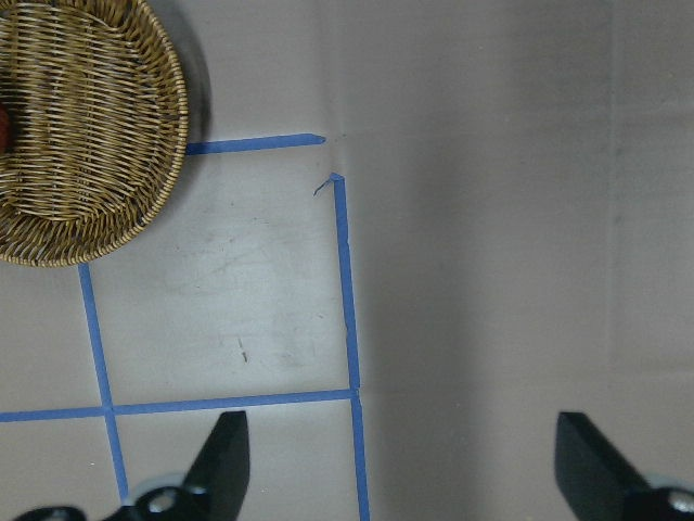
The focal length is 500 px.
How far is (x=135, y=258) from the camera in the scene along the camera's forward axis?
450mm

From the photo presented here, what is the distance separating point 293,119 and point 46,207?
0.228m

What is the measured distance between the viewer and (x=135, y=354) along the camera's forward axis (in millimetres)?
467

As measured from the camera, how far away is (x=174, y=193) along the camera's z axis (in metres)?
0.440

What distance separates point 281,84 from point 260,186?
88 mm

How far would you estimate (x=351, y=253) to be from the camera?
44.9 centimetres

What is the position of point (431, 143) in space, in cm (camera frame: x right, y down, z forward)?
(6.8, -10.0, 43.2)

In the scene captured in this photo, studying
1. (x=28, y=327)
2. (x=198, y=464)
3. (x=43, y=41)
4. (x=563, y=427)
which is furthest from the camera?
(x=28, y=327)

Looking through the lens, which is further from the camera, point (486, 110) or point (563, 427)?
point (486, 110)

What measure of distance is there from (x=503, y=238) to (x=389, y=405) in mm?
188

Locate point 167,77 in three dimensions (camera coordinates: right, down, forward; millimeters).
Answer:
(-147, -145, 399)

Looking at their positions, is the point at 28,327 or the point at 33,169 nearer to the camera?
the point at 33,169

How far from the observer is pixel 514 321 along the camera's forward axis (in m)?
0.459

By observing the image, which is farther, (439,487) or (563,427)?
(439,487)

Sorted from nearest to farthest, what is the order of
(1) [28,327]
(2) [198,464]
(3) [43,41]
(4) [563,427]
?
(2) [198,464], (4) [563,427], (3) [43,41], (1) [28,327]

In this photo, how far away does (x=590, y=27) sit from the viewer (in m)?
0.415

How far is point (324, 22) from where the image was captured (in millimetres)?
415

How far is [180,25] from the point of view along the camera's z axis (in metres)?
0.416

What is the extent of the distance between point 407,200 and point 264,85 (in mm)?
156

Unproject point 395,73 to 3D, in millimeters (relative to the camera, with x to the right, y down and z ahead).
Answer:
(37, -157, 422)

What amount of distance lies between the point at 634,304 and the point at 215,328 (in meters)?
0.384

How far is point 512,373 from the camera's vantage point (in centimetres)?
46.8

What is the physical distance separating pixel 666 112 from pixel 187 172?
415mm
